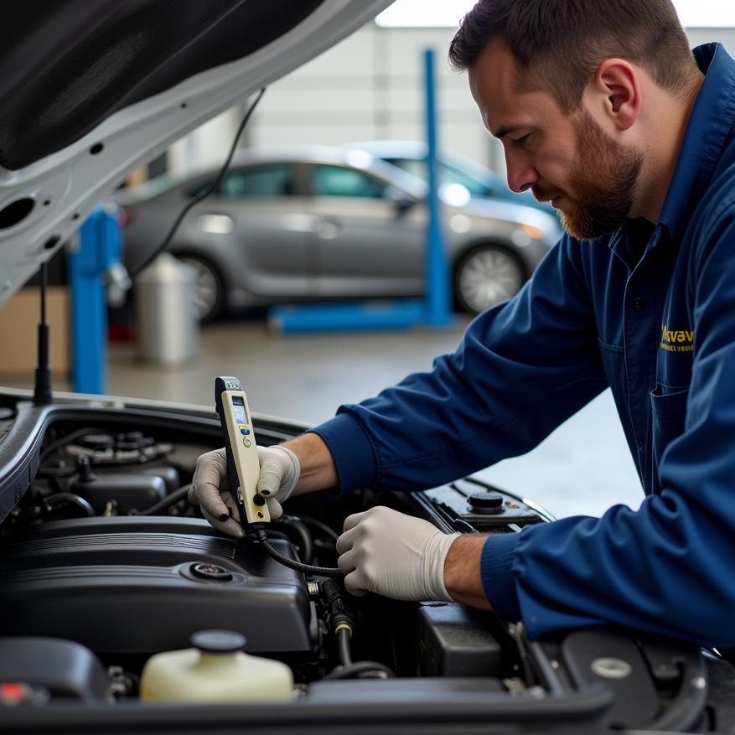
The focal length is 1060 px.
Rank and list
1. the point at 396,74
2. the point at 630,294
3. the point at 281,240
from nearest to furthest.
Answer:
the point at 630,294, the point at 281,240, the point at 396,74

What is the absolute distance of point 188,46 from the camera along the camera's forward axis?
4.73ft

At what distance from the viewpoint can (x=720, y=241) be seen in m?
1.13

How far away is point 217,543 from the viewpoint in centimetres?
139

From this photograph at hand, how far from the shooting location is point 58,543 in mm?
1341

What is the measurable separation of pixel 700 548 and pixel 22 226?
115cm

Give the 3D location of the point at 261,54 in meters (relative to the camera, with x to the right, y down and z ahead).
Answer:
(-0.16, -0.48, 1.63)

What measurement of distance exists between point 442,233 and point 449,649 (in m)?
6.62

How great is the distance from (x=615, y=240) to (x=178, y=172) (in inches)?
430

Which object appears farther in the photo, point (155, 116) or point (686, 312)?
point (155, 116)

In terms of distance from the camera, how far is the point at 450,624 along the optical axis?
1182mm

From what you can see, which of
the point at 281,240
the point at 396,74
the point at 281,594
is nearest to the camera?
the point at 281,594

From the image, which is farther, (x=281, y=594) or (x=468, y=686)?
(x=281, y=594)

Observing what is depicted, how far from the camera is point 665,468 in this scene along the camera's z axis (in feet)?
3.47

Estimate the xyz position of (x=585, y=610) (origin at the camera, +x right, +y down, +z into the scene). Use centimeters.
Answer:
(22, 24, 105)

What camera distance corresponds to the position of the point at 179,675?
3.08 ft

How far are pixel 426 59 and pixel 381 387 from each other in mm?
3172

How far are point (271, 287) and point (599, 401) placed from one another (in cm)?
282

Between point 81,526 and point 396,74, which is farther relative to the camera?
point 396,74

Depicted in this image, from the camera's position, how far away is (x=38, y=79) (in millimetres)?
1228

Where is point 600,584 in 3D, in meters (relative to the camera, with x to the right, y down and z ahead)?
(0.23, 0.21, 1.04)

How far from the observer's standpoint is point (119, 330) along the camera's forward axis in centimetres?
763

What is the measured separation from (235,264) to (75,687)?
6.80 metres
